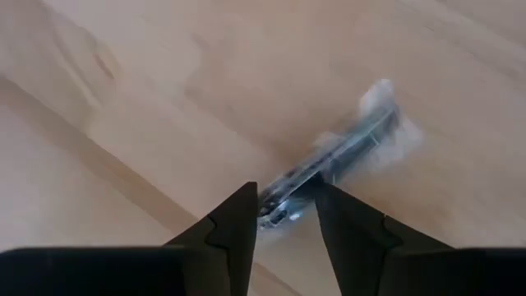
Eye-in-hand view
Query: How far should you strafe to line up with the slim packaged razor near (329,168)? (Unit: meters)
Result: 0.015 m to the right.
